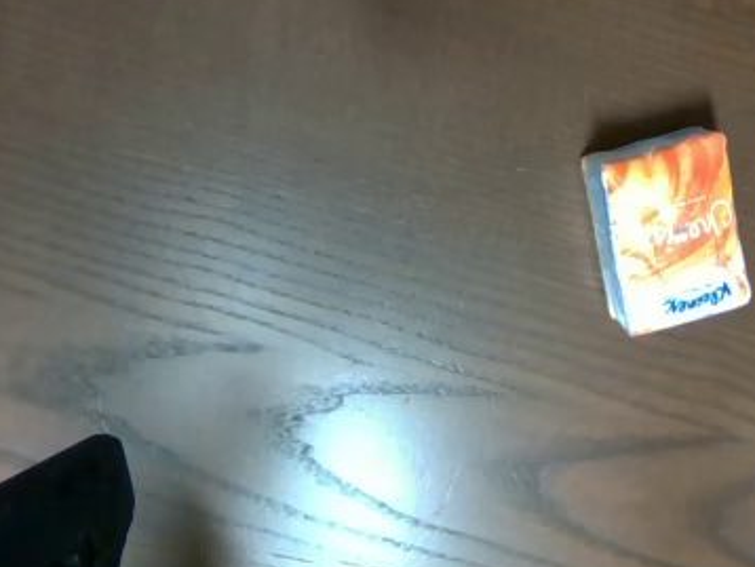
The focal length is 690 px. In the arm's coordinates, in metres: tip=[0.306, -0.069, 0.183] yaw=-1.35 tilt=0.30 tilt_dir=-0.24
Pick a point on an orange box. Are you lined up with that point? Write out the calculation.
Orange box: at (656, 182)
Where the gripper would land: (389, 227)
Error right in the picture ≈ 0.101 m
Error up in the picture ≈ 0.021 m
Picture right, in the arm's axes = (cos(yaw), sin(yaw)) = (cos(-1.35), sin(-1.35)) = (0.219, -0.976)
Picture up, in the arm's axes = (-sin(yaw), cos(yaw)) = (0.976, 0.219)
Move = error right × picture right + error up × picture up = 0.101 × (0.219, -0.976) + 0.021 × (0.976, 0.219) = (0.043, -0.094) m
New position = tip + move = (0.306, -0.069) + (0.043, -0.094) = (0.349, -0.163) m
Length of the move = √(0.043² + (-0.094)²) = 0.103 m
Lined up (within 0.02 m)? 0.103 ≥ 0.02, so no
